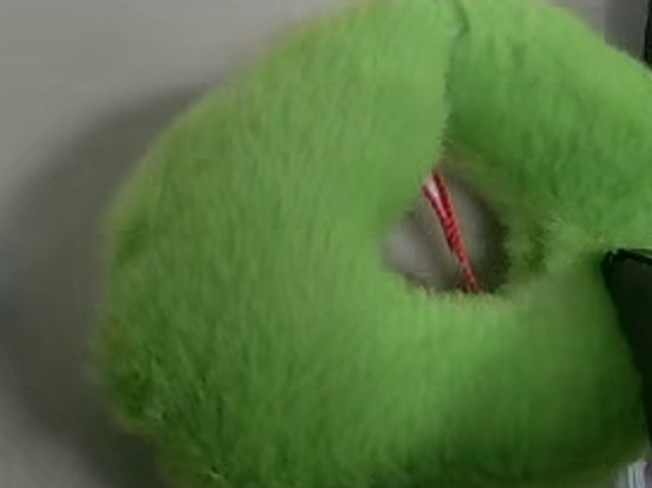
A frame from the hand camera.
Depth to the green tag @ x=404, y=254, please. Measure in inches. Roughly is fine. Answer in JSON.
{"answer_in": 5}
In this picture, how far from the camera is the spot at x=503, y=460 (inches)? Roughly is fine. Answer in JSON.
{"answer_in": 4}
What's the length of the vector from the green tag @ x=404, y=254 to the spot at x=489, y=107 (inches)? Roughly is fine. Answer in JSON.
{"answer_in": 1}
I'd like the distance from the camera to the spot at x=489, y=107. Measure in inches. Roughly is fine. Answer in JSON.
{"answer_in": 4}
Range to the spot at x=546, y=100 (inches)? Roughly is fine. Answer in JSON.
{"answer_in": 4}
